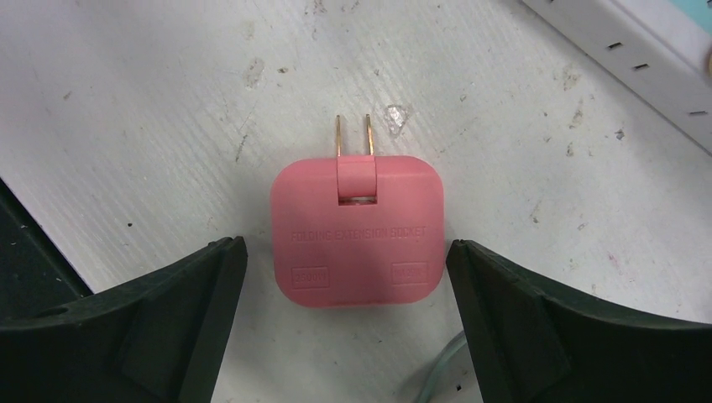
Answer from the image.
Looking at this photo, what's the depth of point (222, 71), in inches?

5.6 inches

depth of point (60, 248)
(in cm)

14.9 centimetres

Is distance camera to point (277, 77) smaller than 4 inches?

nope

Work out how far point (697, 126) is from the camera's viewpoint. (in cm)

14.2 centimetres

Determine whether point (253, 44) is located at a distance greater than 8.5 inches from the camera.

nope

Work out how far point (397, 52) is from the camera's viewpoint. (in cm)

14.5 centimetres

